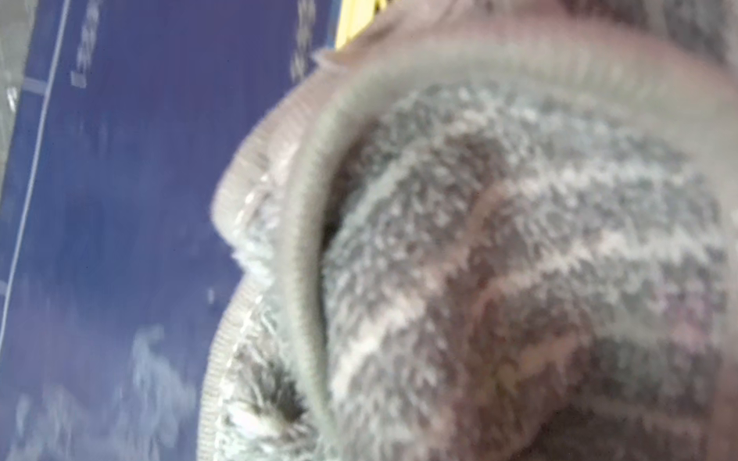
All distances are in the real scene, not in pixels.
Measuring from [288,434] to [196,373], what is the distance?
0.028 metres

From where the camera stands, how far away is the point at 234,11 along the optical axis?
0.120 meters

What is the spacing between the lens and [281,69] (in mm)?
114

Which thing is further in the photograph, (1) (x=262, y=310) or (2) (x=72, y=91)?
(2) (x=72, y=91)

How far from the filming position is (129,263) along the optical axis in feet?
0.440

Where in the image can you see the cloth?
[540, 287]

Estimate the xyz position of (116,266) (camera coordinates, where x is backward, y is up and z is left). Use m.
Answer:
(-0.136, -0.008, 0.060)

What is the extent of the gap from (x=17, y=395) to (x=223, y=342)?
0.070 meters

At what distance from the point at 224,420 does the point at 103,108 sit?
0.255 ft

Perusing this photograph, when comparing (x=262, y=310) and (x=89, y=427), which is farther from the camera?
(x=89, y=427)

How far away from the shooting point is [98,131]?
14.0 centimetres

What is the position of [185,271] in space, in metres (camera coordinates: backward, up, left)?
(-0.126, -0.009, 0.041)

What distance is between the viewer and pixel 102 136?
0.455 feet

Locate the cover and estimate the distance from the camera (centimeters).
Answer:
(143,126), 13.2 centimeters

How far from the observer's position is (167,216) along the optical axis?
0.422ft

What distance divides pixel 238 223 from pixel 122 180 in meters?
0.048

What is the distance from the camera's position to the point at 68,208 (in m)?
0.144

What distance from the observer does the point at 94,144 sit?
0.459 ft
